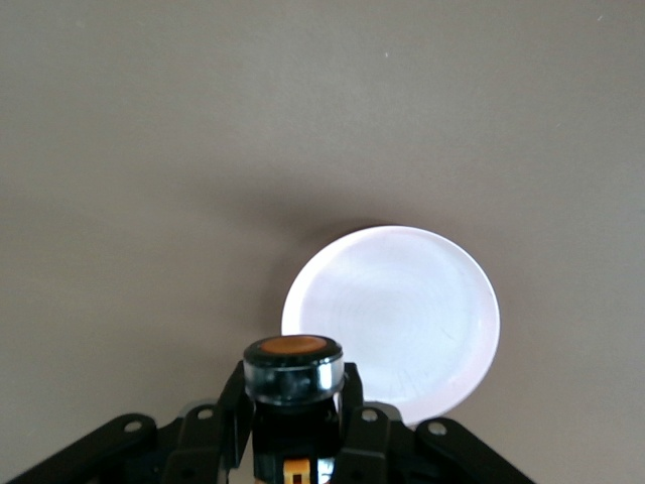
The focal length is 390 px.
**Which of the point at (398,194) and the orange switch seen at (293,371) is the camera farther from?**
point at (398,194)

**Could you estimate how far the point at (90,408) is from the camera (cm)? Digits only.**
38.2

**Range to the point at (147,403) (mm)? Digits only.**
378

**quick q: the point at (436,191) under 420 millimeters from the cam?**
Yes.

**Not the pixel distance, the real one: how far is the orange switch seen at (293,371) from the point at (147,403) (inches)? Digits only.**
13.0

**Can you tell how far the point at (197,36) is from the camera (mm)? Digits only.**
302

